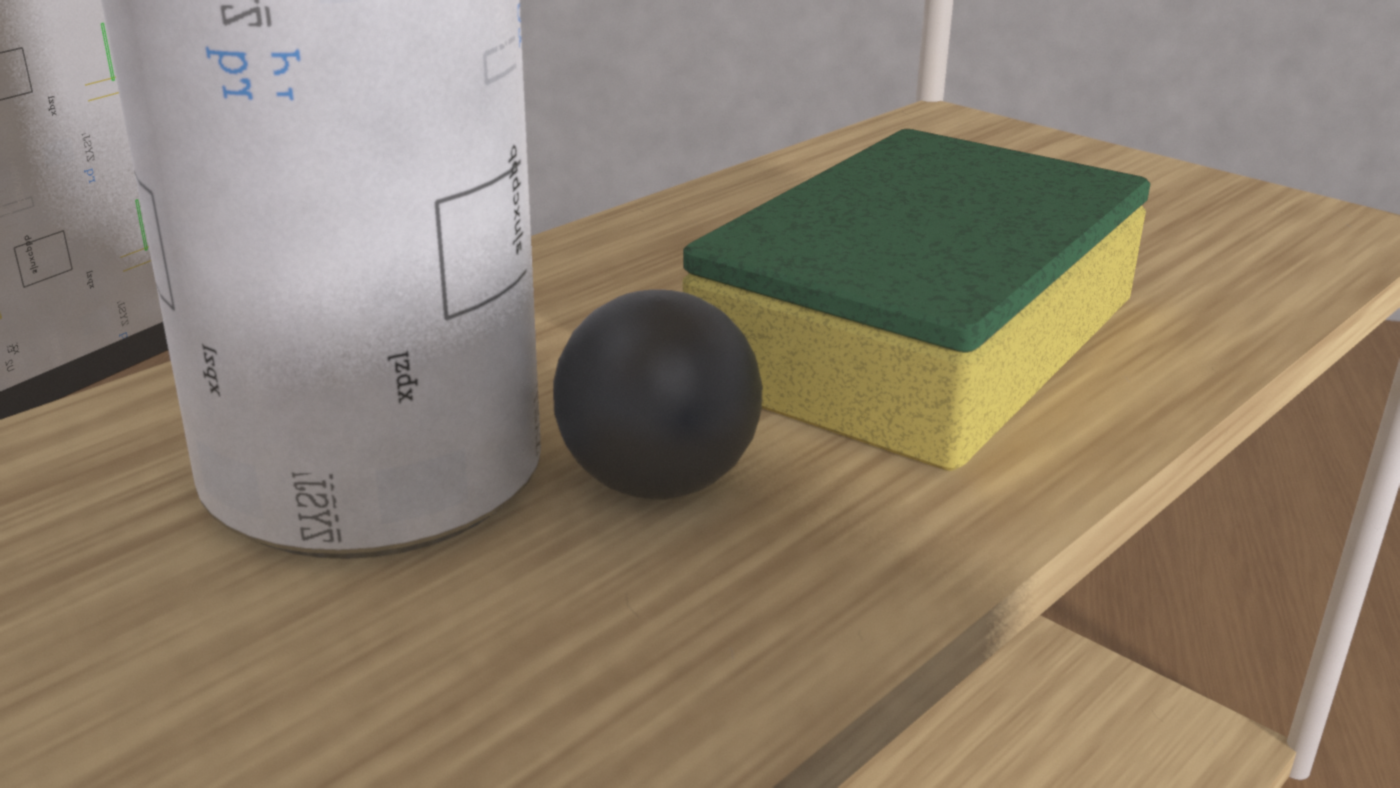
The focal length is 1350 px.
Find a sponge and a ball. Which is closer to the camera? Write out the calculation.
Sponge: pixel (923, 287), depth ≈ 27.0 cm
Ball: pixel (657, 394), depth ≈ 23.7 cm
Comparison: 23.7 < 27.0
Answer: ball
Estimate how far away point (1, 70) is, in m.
0.392
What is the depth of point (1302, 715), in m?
0.480
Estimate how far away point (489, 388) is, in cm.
23.8
